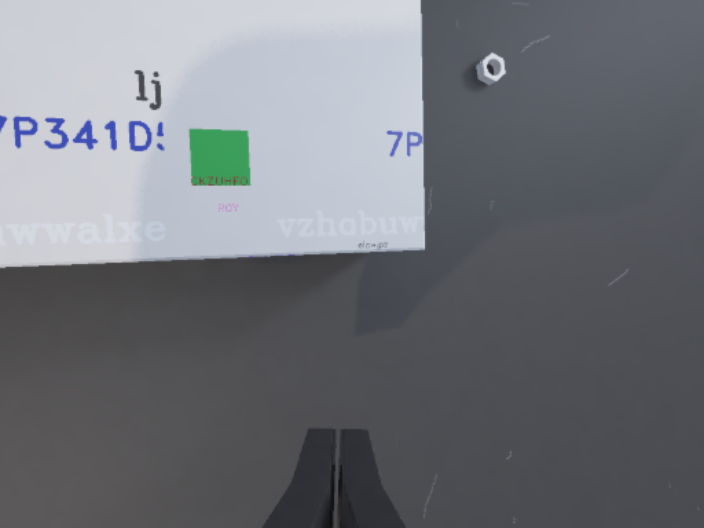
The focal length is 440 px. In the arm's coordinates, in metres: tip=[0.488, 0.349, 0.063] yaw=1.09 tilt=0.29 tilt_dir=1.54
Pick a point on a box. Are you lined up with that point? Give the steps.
Box: at (209, 129)
Going straight down, the gripper lands at: (304, 395)
Gap right in the image ≈ -0.035 m
Gap up in the image ≈ 0.088 m
Image right, in the arm's axes = (cos(yaw), sin(yaw)) = (cos(1.09), sin(1.09)) = (0.462, 0.887)
Image up, in the arm's axes = (-sin(yaw), cos(yaw)) = (-0.887, 0.462)
Move = gap right × image right + gap up × image up = -0.035 × (0.462, 0.887) + 0.088 × (-0.887, 0.462) = (-0.094, 0.010) m
Goal = tip + move = (0.488, 0.349) + (-0.094, 0.010) = (0.394, 0.359) m
Distance to move = √((-0.094)² + 0.010²) = 0.095 m
Lined up (within 0.02 m)? 0.095 ≥ 0.02, so no
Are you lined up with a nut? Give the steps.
Nut: at (497, 66)
Going straight down, the gripper lands at: (304, 395)
Gap right in the image ≈ 0.075 m
Gap up in the image ≈ 0.133 m
Image right, in the arm's axes = (cos(yaw), sin(yaw)) = (cos(1.09), sin(1.09)) = (0.462, 0.887)
Image up, in the arm's axes = (-sin(yaw), cos(yaw)) = (-0.887, 0.462)
Move = gap right × image right + gap up × image up = 0.075 × (0.462, 0.887) + 0.133 × (-0.887, 0.462) = (-0.083, 0.128) m
Goal = tip + move = (0.488, 0.349) + (-0.083, 0.128) = (0.405, 0.477) m
Distance to move = √((-0.083)² + 0.128²) = 0.153 m
Lined up (within 0.02 m)? 0.153 ≥ 0.02, so no
